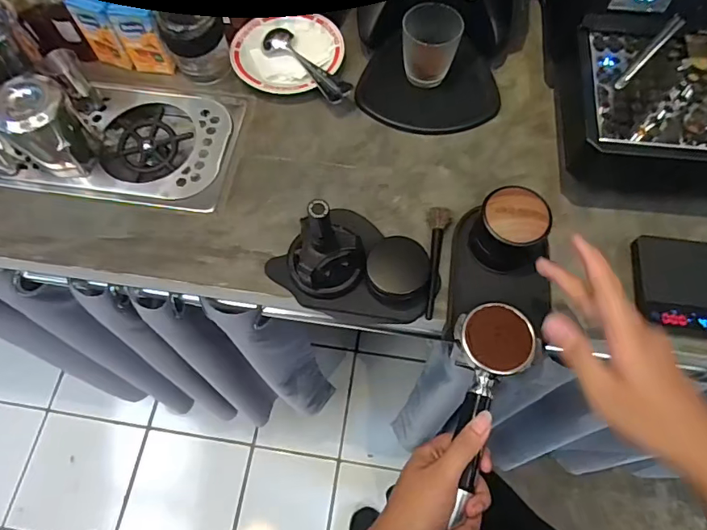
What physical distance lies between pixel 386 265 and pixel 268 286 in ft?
0.426

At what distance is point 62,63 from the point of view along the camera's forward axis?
528 mm

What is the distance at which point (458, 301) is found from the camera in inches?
18.90

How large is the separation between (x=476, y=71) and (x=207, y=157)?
1.162ft

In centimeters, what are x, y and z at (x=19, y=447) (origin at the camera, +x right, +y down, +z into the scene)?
(-93.7, 51.3, 132.6)

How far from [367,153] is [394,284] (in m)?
0.190

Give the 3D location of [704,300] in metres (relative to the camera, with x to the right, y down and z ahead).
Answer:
(0.335, 0.034, 0.450)

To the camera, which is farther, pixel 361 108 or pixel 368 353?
pixel 368 353

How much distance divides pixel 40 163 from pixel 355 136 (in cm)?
35.9

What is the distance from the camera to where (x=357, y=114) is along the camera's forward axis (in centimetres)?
58.0

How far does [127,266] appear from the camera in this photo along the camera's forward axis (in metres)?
0.505

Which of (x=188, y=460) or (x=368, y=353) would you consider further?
(x=188, y=460)

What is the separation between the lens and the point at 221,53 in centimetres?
59.4

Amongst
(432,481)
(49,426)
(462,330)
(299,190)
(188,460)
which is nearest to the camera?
(432,481)

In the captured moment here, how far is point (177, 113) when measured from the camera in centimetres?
60.5

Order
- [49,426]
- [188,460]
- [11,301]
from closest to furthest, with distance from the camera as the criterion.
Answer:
1. [11,301]
2. [49,426]
3. [188,460]

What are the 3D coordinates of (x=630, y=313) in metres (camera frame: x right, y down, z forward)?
(0.208, 0.036, 0.353)

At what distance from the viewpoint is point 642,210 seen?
20.80 inches

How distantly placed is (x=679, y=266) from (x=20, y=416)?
160.8 centimetres

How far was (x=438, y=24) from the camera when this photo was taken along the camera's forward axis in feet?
1.779

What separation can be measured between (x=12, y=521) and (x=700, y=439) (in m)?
1.576

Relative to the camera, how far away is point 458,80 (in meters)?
0.612

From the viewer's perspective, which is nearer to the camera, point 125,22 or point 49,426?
point 125,22
